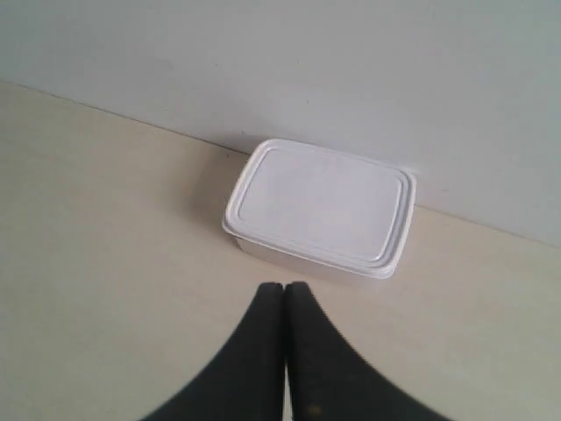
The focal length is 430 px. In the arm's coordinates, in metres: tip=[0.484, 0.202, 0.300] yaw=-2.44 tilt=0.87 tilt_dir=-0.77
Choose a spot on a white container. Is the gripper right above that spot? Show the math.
White container: at (322, 212)
Spot straight below the gripper: (314, 402)
Error right in the picture: about 0.015 m
Error up in the picture: about 0.173 m
Picture right, in the arm's axes = (cos(yaw), sin(yaw)) = (cos(-2.44), sin(-2.44)) = (-0.764, -0.645)
Picture up, in the arm's axes = (-sin(yaw), cos(yaw)) = (0.645, -0.764)
Move = error right * picture right + error up * picture up = 0.015 * (-0.764, -0.645) + 0.173 * (0.645, -0.764) = (0.100, -0.142) m
New position = tip + move = (0.484, 0.202) + (0.100, -0.142) = (0.584, 0.060) m
Length of the move = sqrt(0.100^2 + (-0.142)^2) = 0.174 m
Lined up (within 0.02 m)? 0.174 >= 0.02, so no
